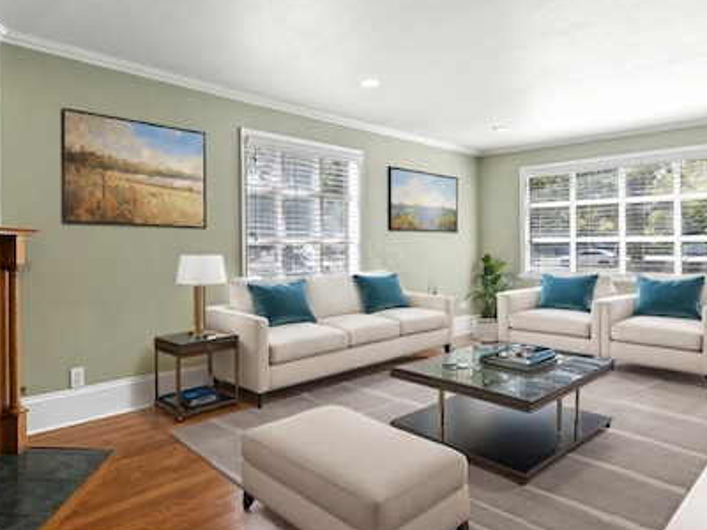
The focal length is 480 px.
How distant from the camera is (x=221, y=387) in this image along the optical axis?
12.3ft

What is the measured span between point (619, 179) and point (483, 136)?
1611 mm

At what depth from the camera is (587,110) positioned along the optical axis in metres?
4.96

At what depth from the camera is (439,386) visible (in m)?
2.81

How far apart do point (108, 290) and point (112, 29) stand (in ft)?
5.58

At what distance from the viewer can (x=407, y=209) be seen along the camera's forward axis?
591cm

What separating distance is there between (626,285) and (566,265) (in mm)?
692

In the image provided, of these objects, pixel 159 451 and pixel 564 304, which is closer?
pixel 159 451

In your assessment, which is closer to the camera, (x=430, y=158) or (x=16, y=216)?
(x=16, y=216)

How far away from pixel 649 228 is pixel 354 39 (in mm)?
4468

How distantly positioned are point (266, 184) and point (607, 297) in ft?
11.7

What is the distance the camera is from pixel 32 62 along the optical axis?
9.15ft

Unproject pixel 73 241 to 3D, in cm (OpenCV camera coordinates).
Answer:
(-189, -16, 301)

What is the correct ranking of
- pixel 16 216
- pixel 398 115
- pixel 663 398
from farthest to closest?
pixel 398 115, pixel 663 398, pixel 16 216

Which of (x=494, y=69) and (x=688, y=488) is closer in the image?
(x=688, y=488)

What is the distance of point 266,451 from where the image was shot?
1.99 metres

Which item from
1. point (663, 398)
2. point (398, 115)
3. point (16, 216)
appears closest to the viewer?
point (16, 216)

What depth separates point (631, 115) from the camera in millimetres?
5241

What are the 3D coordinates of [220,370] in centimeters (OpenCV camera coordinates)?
(-104, 81, 364)

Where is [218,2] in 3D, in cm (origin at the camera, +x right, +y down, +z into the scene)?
(-73, -141, 247)

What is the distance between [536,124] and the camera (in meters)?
5.49

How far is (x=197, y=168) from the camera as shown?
146 inches

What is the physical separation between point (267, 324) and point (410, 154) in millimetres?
3377
